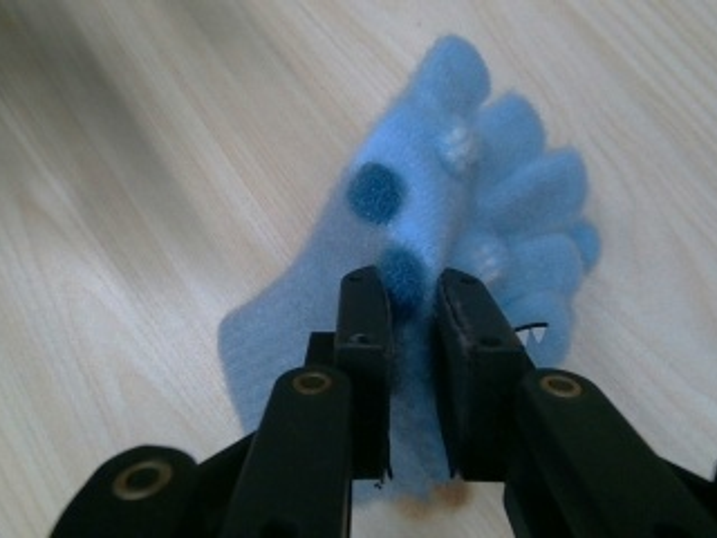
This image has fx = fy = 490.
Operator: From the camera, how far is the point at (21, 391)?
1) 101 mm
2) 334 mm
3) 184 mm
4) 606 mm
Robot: 3
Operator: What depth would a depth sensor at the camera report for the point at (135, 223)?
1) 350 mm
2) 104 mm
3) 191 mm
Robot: 3
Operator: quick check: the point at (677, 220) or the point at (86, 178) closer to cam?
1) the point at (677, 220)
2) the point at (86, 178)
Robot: 1
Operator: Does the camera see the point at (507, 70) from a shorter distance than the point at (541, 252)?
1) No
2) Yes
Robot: 1
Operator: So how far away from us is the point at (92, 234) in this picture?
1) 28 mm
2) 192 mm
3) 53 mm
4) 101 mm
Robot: 2
